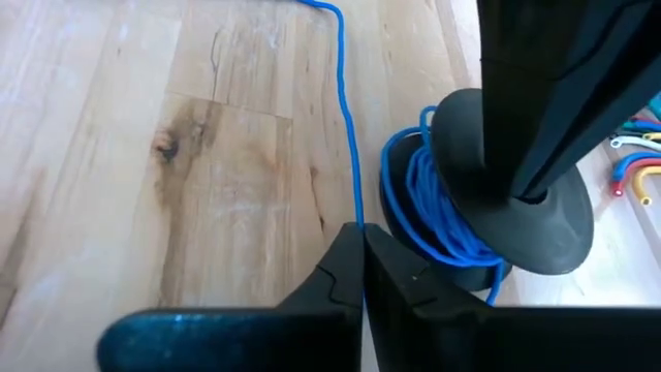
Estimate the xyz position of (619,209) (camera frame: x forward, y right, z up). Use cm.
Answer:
(17.4, 15.2, -1.2)

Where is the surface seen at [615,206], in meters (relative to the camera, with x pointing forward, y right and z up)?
(0.175, 0.151, -0.010)

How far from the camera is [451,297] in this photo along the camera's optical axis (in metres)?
0.062

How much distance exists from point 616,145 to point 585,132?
0.151m

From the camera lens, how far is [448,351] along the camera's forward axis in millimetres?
45

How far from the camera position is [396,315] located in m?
0.067

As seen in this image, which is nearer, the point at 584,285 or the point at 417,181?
the point at 417,181

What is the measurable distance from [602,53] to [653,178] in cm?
17.5

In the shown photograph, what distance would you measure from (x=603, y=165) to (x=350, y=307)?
0.200 metres

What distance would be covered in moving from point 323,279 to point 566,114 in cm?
7.5

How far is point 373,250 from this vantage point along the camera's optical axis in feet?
0.277

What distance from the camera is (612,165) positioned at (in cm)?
18.9

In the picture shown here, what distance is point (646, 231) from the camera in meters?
0.173

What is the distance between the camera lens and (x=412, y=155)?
12.5cm

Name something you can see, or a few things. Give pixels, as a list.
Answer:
- blue wire [426, 207]

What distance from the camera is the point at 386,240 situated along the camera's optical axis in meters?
0.092

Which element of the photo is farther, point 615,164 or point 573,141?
point 615,164

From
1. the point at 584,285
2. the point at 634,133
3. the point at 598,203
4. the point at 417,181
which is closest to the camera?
the point at 417,181
